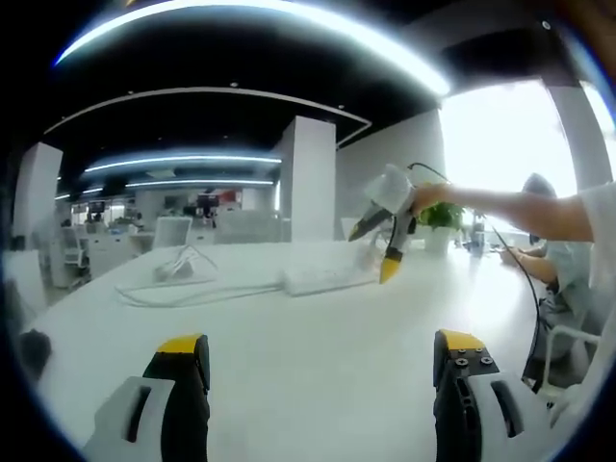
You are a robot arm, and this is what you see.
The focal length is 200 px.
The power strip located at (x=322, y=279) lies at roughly 0.36 m from the camera.
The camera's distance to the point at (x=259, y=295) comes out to 0.33 m.
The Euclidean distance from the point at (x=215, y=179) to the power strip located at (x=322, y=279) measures 4.71 m.
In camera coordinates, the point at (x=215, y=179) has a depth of 4.13 m.
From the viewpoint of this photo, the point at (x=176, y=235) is 1.50 m away.
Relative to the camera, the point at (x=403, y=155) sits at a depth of 2.48 m.
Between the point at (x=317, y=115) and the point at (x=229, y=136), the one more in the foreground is the point at (x=317, y=115).
